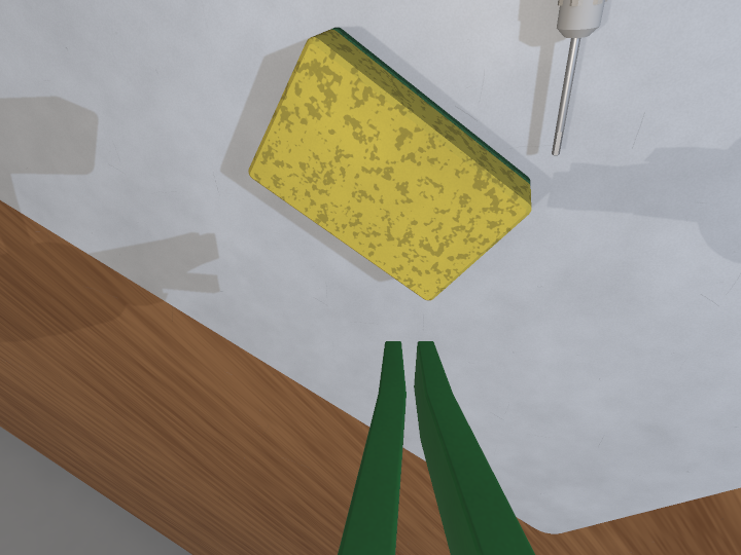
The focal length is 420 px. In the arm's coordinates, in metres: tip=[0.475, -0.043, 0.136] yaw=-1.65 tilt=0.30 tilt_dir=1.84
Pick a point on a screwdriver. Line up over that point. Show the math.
Screwdriver: at (574, 27)
Spot straight below the gripper: (452, 204)
Offset right in the image ~ 0.032 m
Offset up in the image ~ 0.065 m
Image right, in the arm's axes = (cos(yaw), sin(yaw)) = (cos(-1.65), sin(-1.65)) = (-0.079, -0.997)
Image up, in the arm's axes = (-sin(yaw), cos(yaw)) = (0.997, -0.079)
Move = offset right * image right + offset up * image up = 0.032 * (-0.079, -0.997) + 0.065 * (0.997, -0.079) = (0.062, -0.037) m
Target = tip + move = (0.475, -0.043) + (0.062, -0.037) = (0.537, -0.080) m
Distance to move = sqrt(0.062**2 + (-0.037)**2) = 0.072 m
Lined up before moving (within 0.02 m)? 0.072 >= 0.02, so no
